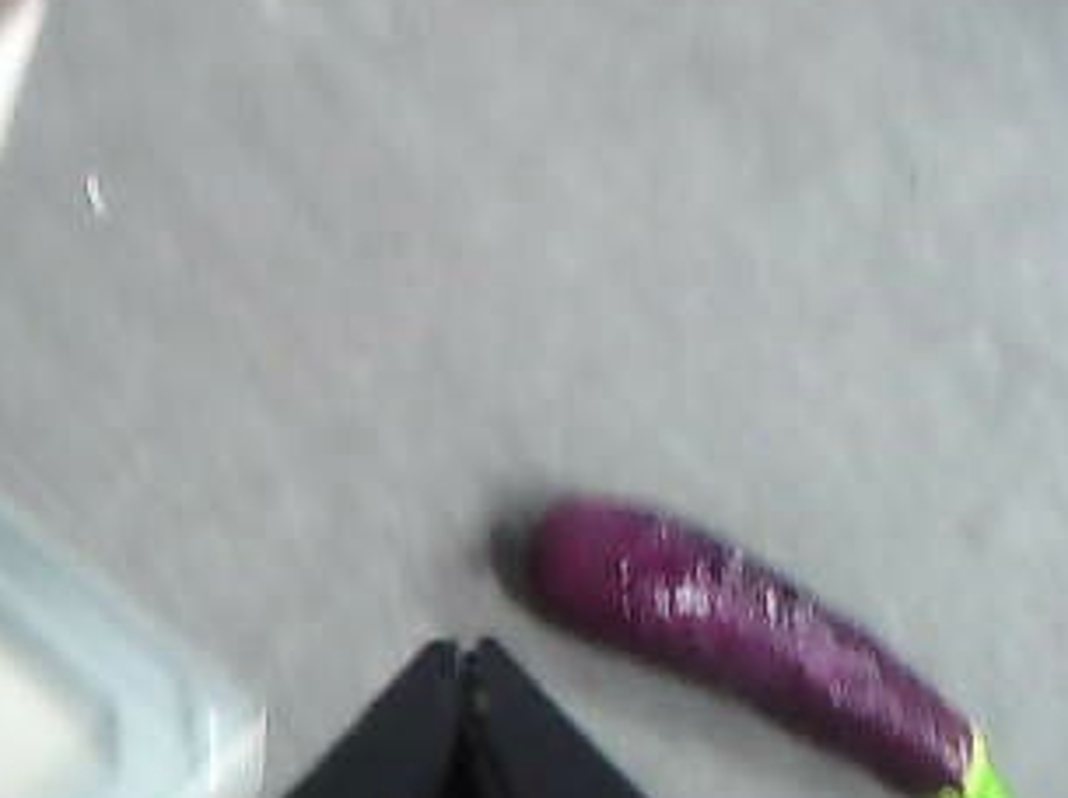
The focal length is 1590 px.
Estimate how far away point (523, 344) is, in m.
0.497
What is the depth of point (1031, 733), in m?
0.512
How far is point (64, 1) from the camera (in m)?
0.483
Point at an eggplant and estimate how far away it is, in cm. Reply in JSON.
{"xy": [632, 579], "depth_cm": 43.2}
